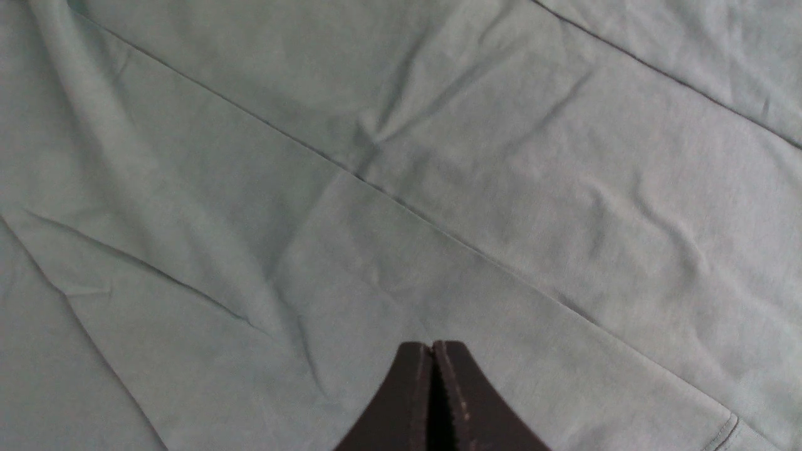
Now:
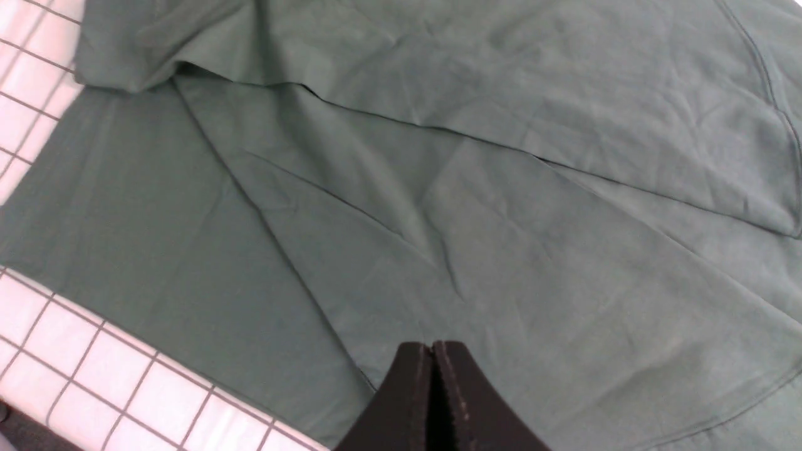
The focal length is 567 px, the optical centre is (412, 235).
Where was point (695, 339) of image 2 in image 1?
[597, 425]
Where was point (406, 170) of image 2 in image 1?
[251, 234]
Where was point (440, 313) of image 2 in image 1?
[301, 416]
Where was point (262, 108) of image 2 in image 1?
[60, 159]
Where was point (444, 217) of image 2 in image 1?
[301, 293]
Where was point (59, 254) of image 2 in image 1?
out of view
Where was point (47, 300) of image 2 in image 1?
out of view
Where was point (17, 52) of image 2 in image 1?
out of view
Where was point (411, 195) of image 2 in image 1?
[259, 267]
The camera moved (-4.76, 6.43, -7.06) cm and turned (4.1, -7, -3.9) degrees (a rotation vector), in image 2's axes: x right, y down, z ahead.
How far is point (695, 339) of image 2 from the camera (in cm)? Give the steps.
Same point in image 1: (597, 425)
Lens distortion: small
Without the rotation = (597, 425) rotated by (-4.1, 7, 3.9) degrees = (668, 498)
Shift in y = 498 - 339 = 159 px
Pixels from centre = 498 - 235 = 263 px
Depth = (focal length * move down - pixels from centre * move ahead) / shift = (567 * 6.43 - 263 * (-7.06)) / 159 = (3645.81 - (-1856.78)) / 159 = 5502.59 / 159 = 34.6 cm
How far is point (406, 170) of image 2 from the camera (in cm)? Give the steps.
Same point in image 1: (251, 234)
Lens distortion: small
Without the rotation = (251, 234) rotated by (-4.1, 7, 3.9) degrees = (323, 266)
Shift in y = 266 - 170 = 96 px
Pixels from centre = 266 - 235 = 31 px
Depth = (focal length * move down - pixels from centre * move ahead) / shift = (567 * 6.43 - 31 * (-7.06)) / 96 = (3645.81 - (-218.86)) / 96 = 3864.67 / 96 = 40.3 cm
